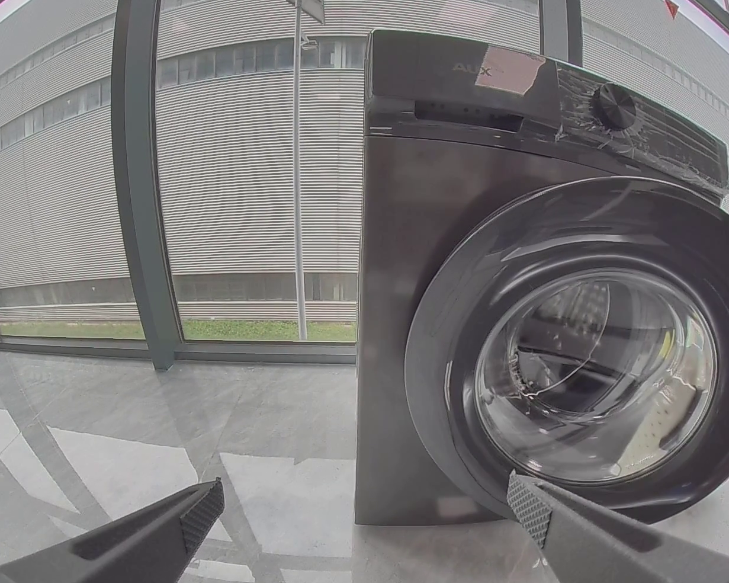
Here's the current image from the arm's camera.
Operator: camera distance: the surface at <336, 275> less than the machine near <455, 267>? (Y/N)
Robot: N
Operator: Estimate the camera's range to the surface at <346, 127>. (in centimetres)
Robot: The surface at <346, 127> lies at roughly 97.9 centimetres from the camera.
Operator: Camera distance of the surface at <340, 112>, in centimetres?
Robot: The surface at <340, 112> sits 96.3 centimetres from the camera.
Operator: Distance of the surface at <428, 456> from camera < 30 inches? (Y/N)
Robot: Y
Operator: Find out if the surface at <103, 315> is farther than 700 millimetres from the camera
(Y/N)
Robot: Y
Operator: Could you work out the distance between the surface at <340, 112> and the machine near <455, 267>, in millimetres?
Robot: The surface at <340, 112> and the machine near <455, 267> are 875 millimetres apart.
